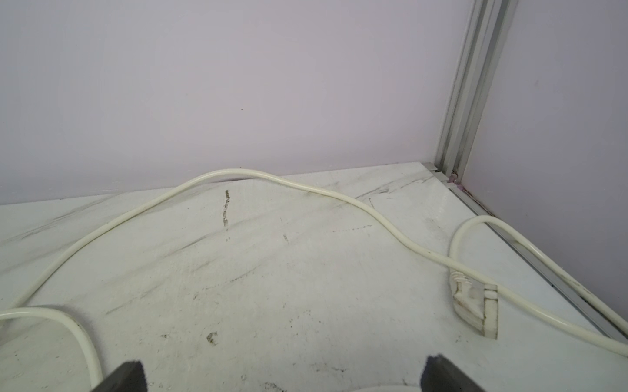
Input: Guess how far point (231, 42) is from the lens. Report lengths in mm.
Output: About 345 millimetres.
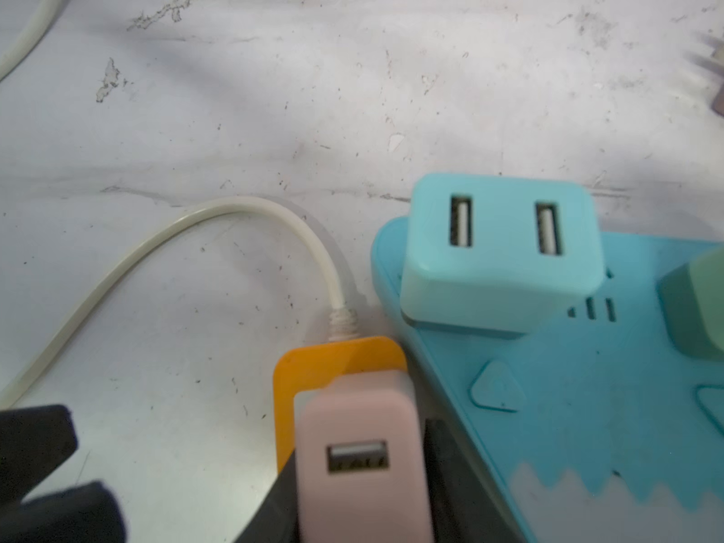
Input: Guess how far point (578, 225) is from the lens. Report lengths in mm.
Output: About 62 millimetres.
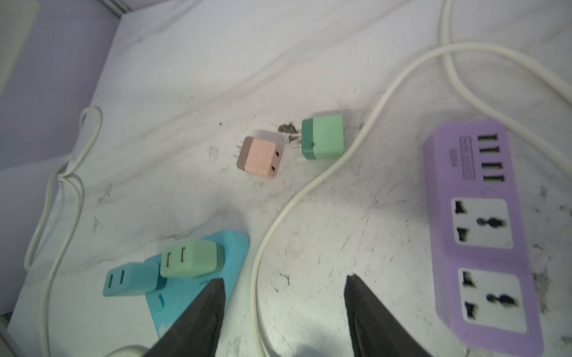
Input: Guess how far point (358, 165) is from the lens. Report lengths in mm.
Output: About 225 millimetres.
